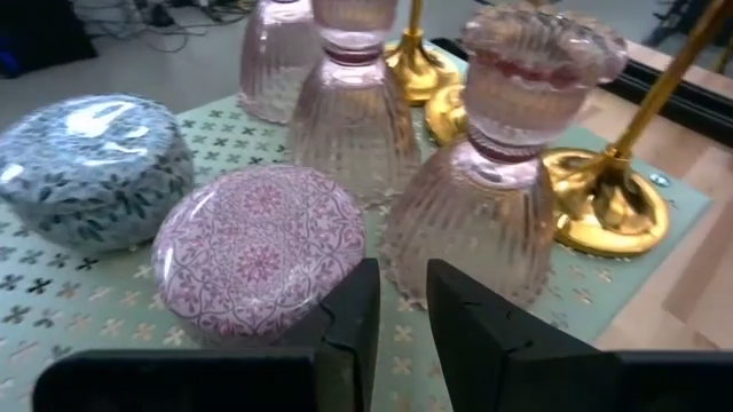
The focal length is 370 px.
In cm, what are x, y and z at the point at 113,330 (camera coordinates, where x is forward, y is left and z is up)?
(12.7, 8.8, -4.2)

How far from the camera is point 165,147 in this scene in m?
0.132

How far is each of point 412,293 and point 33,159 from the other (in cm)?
13.7

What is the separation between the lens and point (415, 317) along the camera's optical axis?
13.9 centimetres

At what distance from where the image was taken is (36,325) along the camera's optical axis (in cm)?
12.6

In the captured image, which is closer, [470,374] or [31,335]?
[470,374]

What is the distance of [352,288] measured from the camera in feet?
0.272

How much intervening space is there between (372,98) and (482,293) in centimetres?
9.7

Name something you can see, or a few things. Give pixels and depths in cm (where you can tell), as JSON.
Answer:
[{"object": "mint-green rack", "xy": [69, 321], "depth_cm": 12.8}, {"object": "gold stick holders", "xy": [601, 200], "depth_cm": 16.7}, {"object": "squat lilac-pink round holder", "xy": [258, 247], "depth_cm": 9.3}, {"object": "blue patterned round holder", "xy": [93, 166], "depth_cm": 12.0}, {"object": "ribbed pink glass holder", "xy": [487, 206]}]

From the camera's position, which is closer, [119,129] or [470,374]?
[470,374]

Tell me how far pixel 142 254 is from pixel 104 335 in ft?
0.107

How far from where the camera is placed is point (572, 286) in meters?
0.159

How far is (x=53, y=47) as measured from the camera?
1375mm

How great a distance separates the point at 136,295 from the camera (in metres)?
0.136

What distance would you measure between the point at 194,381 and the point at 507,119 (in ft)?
0.309

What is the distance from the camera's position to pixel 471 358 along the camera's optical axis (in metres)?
0.072

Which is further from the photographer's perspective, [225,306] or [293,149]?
[293,149]

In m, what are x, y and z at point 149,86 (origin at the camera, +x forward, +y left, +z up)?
(1.470, 0.879, 0.494)
